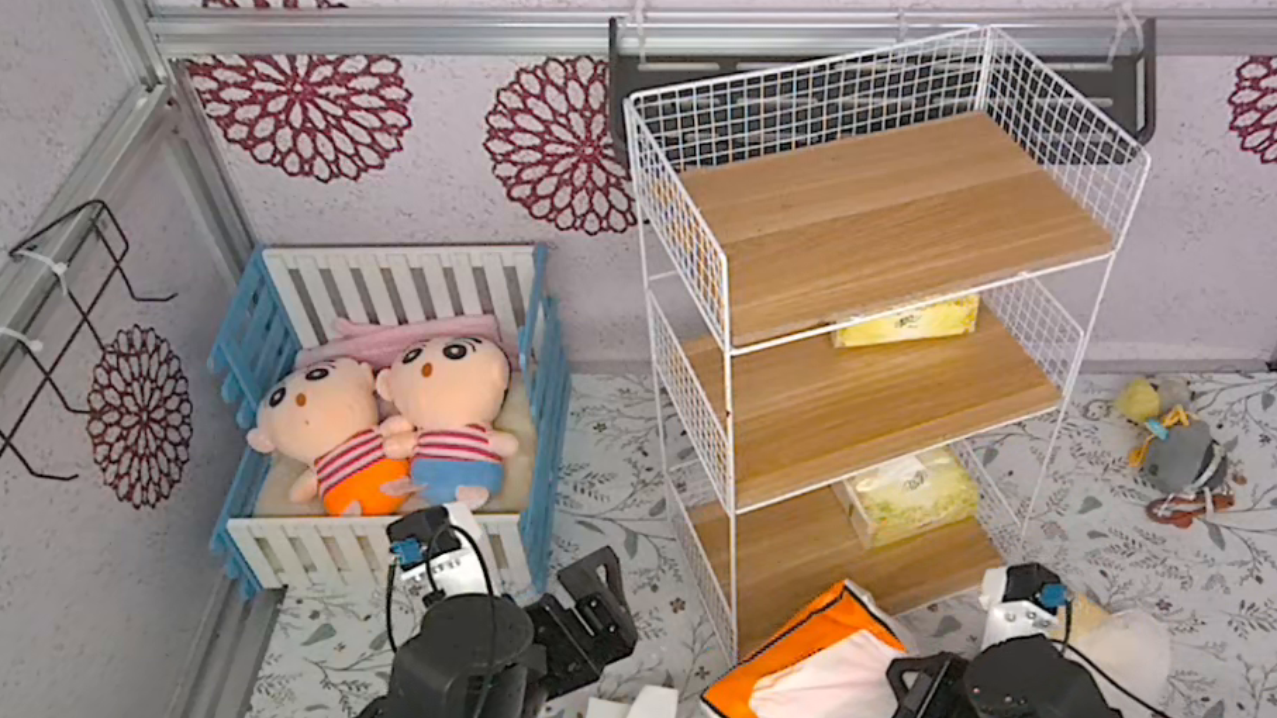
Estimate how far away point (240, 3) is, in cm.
94.2
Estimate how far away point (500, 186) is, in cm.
109.1
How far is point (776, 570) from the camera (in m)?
1.055
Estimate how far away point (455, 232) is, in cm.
113.8
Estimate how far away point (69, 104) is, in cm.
87.0
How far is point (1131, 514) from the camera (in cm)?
111.2
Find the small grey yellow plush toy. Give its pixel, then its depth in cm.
(1177, 455), 108.6 cm
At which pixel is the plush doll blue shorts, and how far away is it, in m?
(452, 394), 1.009 m
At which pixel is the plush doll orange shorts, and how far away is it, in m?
(327, 418), 1.020 m
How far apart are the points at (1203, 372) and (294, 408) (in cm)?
101.3
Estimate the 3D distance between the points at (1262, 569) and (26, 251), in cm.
114.0
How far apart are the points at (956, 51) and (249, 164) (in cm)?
71.5
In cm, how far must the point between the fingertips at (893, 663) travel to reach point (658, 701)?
20.0
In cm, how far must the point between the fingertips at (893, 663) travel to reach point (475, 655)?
37.2
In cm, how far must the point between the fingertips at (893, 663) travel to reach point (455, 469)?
46.0
